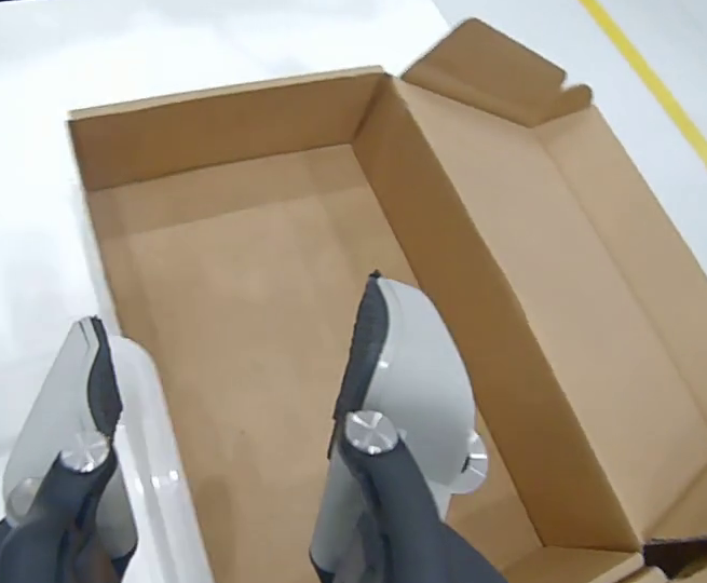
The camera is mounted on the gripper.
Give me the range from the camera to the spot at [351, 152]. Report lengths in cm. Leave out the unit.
40.7
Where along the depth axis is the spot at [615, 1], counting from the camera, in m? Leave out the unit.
2.080
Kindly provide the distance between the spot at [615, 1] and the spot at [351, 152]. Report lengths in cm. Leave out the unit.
214.6
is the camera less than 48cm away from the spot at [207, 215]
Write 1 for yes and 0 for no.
1
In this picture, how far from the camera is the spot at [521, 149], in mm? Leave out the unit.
456
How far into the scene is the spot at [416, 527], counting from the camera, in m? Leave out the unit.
0.075
